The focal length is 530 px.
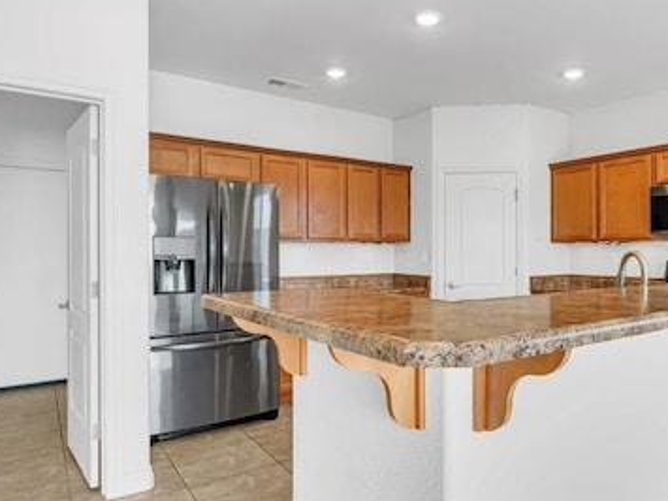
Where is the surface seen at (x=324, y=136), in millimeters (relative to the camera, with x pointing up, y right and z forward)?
(1120, -59, 5286)

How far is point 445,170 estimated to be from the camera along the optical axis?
16.3 ft

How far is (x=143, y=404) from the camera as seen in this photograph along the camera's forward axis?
9.74ft

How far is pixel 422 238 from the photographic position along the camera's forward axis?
5.15m

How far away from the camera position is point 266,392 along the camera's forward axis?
13.4 ft

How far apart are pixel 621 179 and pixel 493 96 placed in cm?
134

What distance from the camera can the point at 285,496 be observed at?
2.84 metres

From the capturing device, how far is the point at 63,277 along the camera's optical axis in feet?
17.5

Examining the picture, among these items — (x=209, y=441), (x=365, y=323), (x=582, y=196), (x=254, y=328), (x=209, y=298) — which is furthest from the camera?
(x=582, y=196)

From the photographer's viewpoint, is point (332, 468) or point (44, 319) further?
point (44, 319)

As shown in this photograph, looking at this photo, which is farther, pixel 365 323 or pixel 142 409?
pixel 142 409

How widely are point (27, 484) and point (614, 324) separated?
3.22 metres

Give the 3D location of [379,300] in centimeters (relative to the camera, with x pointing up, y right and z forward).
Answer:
(-13, 13, 144)

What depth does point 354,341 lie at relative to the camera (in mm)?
902

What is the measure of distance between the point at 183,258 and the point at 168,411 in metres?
0.98

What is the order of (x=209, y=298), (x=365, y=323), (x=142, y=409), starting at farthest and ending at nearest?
(x=142, y=409) → (x=209, y=298) → (x=365, y=323)

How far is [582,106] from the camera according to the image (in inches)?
188

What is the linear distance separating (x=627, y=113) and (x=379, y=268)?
2.84 m

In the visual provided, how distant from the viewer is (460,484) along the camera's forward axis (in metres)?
1.14

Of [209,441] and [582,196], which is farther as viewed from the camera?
[582,196]

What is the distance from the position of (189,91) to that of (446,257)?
2662mm

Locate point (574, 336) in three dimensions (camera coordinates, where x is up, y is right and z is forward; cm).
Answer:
(-15, 43, 91)

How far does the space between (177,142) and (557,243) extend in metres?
3.54
